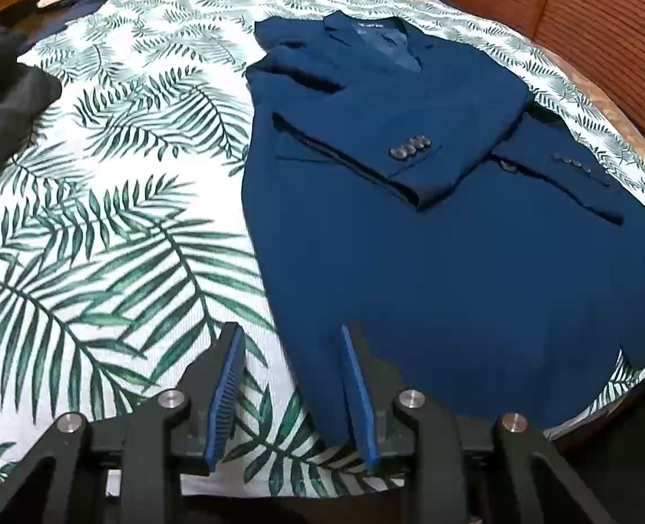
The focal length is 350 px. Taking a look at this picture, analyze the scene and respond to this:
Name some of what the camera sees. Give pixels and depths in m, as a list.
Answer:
- palm-leaf bedspread (99, 217): 0.173 m
- navy blue suit jacket (440, 217): 0.215 m

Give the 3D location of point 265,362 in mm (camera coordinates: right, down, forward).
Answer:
(-22, 40, 133)

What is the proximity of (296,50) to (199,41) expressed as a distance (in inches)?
6.82

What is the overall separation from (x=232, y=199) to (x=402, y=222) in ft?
0.34

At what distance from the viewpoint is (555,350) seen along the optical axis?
15.8 centimetres

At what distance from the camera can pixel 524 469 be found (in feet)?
0.18

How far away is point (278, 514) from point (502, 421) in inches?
4.00

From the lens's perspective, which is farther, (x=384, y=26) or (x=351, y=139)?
(x=384, y=26)

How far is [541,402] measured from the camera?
0.14 metres

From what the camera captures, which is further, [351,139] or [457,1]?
[457,1]

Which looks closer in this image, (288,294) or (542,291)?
(288,294)

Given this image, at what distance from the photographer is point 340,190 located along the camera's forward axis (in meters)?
0.21

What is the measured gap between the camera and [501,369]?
0.14 m

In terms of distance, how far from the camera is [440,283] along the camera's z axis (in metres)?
0.17

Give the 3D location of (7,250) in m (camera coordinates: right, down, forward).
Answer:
(-0.180, -0.004, 0.139)

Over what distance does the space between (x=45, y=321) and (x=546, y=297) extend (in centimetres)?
26.9

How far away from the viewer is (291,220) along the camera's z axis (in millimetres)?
184

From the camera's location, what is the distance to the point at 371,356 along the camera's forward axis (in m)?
0.10
